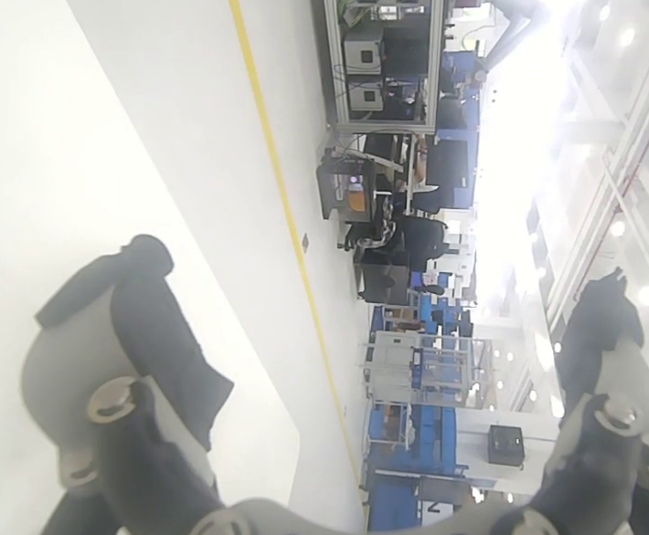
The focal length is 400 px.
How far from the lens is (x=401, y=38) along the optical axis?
3118mm

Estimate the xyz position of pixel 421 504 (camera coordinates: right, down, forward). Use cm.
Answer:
(166.4, 391.0, 654.2)

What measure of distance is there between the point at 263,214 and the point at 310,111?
1097mm

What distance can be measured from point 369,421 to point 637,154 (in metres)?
7.43

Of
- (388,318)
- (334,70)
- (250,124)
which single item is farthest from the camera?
(388,318)

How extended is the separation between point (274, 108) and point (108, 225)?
7.184ft

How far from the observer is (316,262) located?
10.806ft

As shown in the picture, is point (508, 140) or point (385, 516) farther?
point (508, 140)

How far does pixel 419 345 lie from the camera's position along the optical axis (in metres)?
6.03

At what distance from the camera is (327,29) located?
291.0 cm

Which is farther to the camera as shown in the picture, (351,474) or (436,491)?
(436,491)

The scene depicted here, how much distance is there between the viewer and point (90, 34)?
46.90 inches

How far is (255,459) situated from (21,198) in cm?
54.5

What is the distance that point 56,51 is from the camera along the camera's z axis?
30.9 cm

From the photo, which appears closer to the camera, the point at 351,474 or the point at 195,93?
the point at 195,93

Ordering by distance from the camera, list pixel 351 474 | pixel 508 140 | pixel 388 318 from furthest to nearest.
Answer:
pixel 508 140 → pixel 388 318 → pixel 351 474

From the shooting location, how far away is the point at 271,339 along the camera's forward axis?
2489 mm

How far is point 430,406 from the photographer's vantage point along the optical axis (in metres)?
6.39

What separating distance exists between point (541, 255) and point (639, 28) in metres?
5.01

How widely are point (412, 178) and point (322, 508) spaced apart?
3164mm

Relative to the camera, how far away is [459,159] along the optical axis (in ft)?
11.45

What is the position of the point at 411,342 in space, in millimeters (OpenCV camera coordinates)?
(1386, 1154, 6062)

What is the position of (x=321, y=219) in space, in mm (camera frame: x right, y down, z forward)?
(11, -394, 3385)
